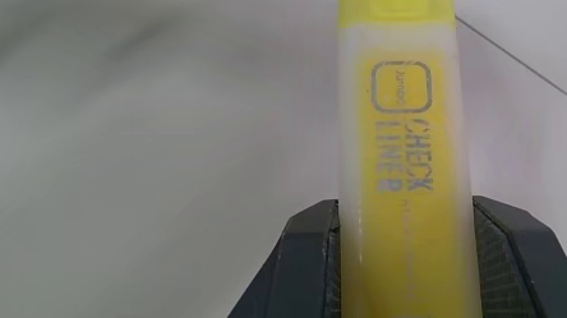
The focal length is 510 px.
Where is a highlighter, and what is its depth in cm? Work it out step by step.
Position in the image: (405, 120)
Endpoints: (343, 174), (468, 172)
Size in the image = √((468 − 343)² + (174 − 172)²) = 125 px
Physical size ≈ 2.2 cm
Distance = focal length × physical size ÷ size in the image = 510 × 2.2 ÷ 125 = 9.0 cm
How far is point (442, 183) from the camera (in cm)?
8.8
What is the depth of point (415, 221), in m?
0.086
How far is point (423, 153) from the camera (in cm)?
9.0
